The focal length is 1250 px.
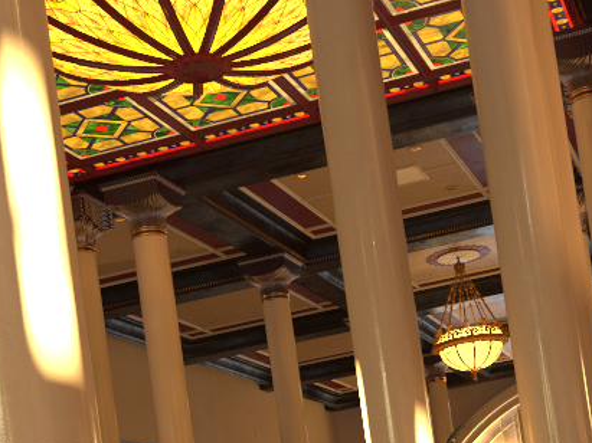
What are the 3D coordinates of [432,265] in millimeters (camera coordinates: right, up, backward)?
(2039, -632, -19367)

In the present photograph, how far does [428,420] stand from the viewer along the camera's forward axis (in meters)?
6.38

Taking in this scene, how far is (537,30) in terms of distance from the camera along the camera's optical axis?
7463 mm

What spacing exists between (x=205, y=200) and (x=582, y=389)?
29.3ft

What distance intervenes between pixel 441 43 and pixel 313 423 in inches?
671

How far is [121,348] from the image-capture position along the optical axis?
20.6m

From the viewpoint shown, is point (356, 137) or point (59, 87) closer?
point (356, 137)

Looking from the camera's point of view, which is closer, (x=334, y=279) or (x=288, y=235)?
(x=288, y=235)

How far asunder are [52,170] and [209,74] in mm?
7402

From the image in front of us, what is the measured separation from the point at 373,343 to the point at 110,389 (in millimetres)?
7501

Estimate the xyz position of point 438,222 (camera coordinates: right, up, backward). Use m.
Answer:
(1.84, 0.01, -16.88)

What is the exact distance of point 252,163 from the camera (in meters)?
13.8

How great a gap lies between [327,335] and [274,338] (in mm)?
5199

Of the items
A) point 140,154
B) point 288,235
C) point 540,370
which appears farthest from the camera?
point 288,235

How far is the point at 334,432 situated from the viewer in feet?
96.1

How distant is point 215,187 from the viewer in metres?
14.2

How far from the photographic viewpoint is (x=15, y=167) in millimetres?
3325

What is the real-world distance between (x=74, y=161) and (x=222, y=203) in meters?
1.93

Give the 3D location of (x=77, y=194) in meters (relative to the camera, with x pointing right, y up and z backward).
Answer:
(-2.24, 0.21, -13.79)

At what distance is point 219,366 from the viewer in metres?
23.2

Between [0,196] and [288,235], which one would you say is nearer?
[0,196]

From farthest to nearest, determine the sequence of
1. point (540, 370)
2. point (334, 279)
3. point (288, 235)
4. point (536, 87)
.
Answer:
point (334, 279)
point (288, 235)
point (536, 87)
point (540, 370)

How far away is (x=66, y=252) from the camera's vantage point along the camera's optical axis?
3.35 m
